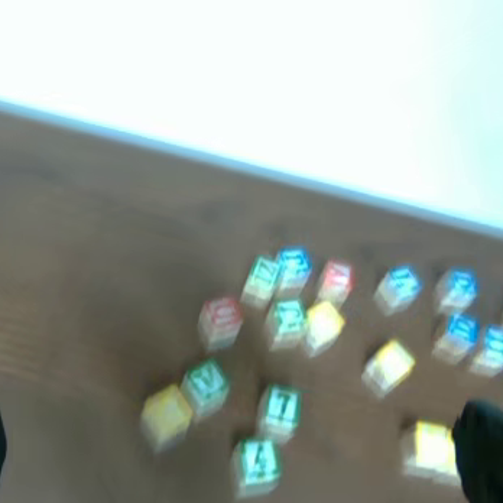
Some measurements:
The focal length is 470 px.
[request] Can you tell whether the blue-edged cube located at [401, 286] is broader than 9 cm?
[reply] No
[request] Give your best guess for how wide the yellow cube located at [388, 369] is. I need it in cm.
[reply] Probably around 3.4 cm.
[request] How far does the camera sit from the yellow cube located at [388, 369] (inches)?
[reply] Maybe 17.6 in.
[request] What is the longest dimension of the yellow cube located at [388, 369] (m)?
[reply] About 0.052 m, I think.
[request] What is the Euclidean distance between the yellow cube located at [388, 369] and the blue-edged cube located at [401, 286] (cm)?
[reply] Roughly 10.5 cm.
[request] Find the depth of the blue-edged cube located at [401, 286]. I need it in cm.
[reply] It's 51.1 cm away.
